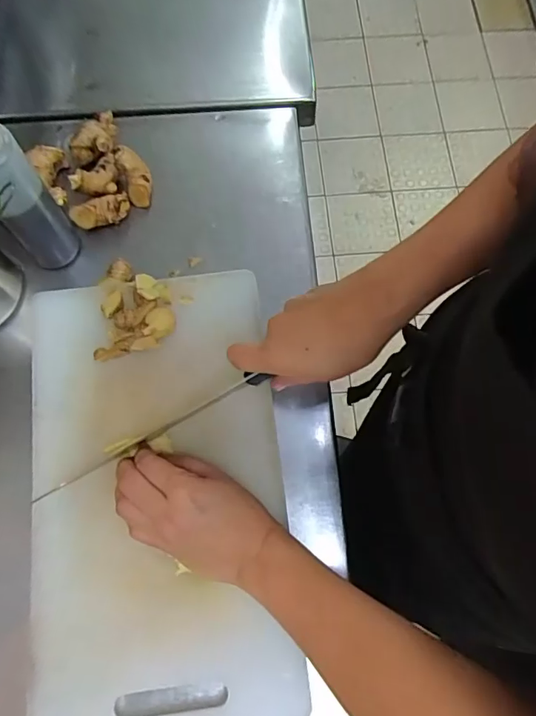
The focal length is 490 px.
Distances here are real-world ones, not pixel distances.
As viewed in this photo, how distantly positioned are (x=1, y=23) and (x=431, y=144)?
1263mm

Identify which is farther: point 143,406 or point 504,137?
point 504,137

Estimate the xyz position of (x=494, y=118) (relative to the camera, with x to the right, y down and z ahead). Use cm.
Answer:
(70.5, -74.6, 152.4)

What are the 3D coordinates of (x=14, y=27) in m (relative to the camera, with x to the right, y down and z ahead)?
(-0.320, -0.416, 0.617)

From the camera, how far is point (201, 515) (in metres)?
0.351

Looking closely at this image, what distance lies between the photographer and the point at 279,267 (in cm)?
49.3

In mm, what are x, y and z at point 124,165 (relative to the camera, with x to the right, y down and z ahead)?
(-140, -188, 477)

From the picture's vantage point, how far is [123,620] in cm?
38.5

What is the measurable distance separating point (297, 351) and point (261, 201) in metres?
0.229

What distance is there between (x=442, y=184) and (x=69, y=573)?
145.8 cm

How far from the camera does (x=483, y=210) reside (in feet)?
1.007

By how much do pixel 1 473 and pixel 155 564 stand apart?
170 mm

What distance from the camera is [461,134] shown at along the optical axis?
1.508 metres

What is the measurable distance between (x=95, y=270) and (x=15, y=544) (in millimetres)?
265

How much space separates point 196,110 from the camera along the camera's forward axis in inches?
21.15

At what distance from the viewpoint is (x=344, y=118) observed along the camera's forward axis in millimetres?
1533

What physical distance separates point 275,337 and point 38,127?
14.94 inches

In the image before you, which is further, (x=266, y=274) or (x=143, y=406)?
(x=266, y=274)

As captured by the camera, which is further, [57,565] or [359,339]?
[57,565]

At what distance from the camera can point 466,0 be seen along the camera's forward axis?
1674mm

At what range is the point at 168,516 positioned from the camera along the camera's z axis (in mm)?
348

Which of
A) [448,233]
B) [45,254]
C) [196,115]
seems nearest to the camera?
[448,233]

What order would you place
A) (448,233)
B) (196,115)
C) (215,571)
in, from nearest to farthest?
(448,233) → (215,571) → (196,115)
